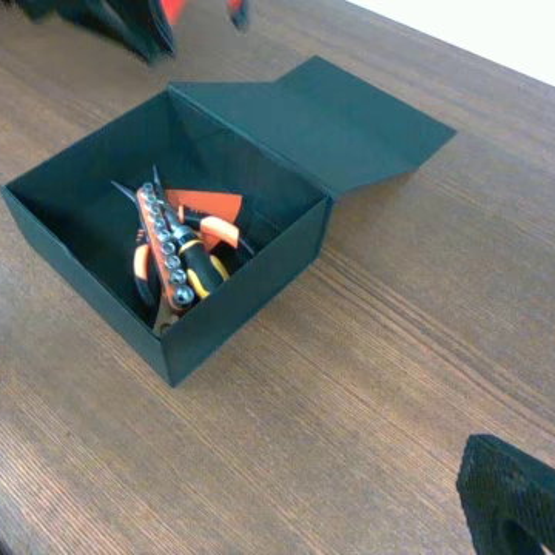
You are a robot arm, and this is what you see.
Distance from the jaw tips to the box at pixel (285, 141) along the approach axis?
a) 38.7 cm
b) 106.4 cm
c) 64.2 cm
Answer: a)
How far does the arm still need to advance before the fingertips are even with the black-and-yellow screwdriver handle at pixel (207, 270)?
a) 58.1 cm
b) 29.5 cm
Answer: b)
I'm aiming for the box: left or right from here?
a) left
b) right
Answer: b)
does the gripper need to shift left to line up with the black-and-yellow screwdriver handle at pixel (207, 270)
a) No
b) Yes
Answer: b)
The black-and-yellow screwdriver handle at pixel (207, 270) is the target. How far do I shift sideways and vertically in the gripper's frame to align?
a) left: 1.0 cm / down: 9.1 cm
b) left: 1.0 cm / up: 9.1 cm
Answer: a)
